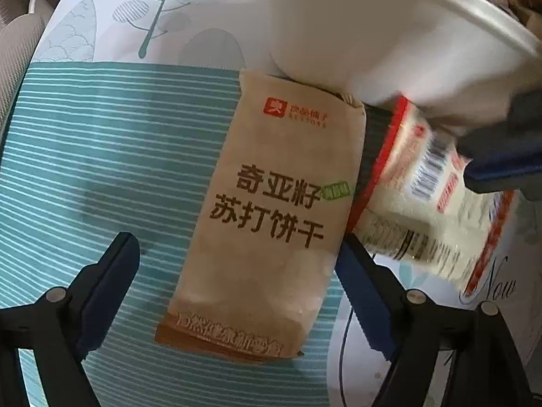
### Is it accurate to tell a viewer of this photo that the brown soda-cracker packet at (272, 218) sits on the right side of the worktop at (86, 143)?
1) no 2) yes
2)

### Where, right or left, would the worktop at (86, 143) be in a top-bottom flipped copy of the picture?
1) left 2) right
1)

